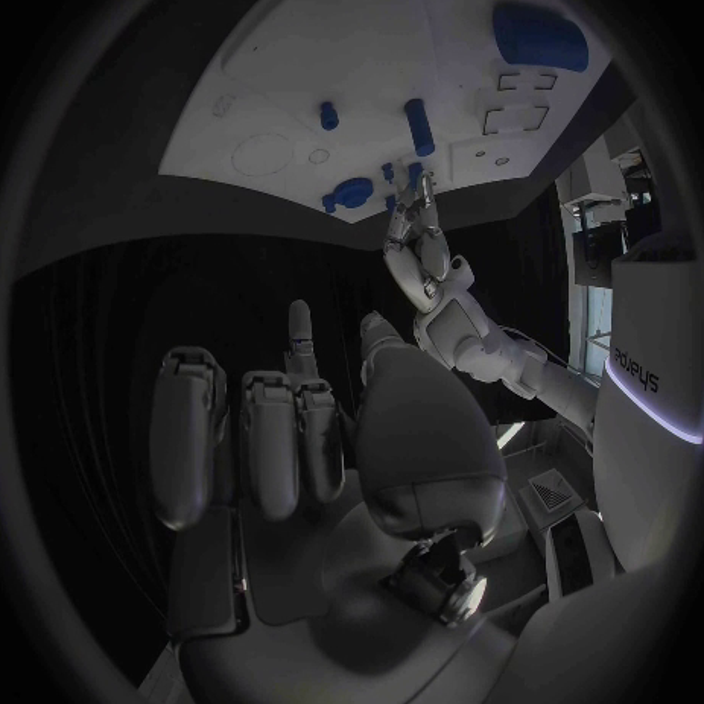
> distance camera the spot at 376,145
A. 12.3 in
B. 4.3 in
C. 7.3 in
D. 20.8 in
C.
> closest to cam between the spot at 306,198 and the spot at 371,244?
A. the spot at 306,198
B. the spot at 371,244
A.
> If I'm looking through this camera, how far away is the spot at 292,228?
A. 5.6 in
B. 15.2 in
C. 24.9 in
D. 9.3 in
B.
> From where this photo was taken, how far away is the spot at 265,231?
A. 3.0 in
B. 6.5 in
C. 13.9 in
C.
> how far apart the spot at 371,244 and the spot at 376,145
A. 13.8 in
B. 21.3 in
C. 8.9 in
B.
